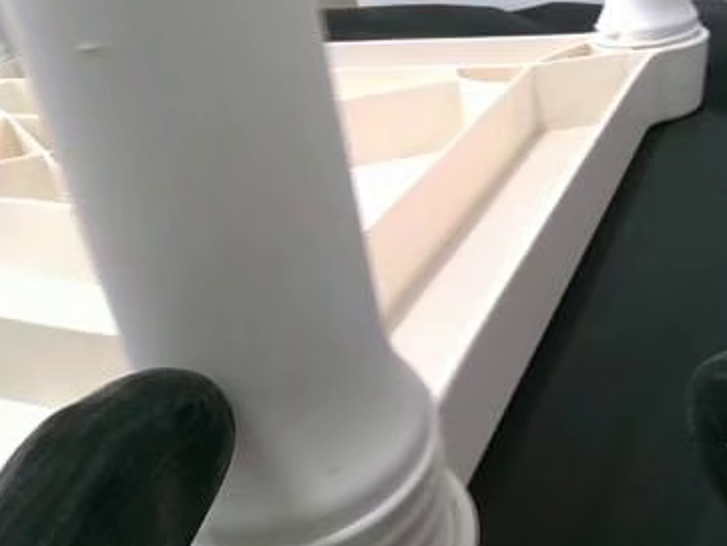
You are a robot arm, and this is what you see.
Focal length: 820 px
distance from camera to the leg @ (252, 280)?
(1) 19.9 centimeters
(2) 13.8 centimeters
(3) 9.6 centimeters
3
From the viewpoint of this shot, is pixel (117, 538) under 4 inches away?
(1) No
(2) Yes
2
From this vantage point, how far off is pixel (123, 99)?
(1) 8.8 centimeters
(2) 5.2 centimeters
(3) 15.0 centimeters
1
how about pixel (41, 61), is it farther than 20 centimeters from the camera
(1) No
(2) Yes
1
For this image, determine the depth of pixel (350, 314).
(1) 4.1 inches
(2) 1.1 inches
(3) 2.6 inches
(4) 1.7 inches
1
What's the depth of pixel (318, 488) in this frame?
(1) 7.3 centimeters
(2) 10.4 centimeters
2
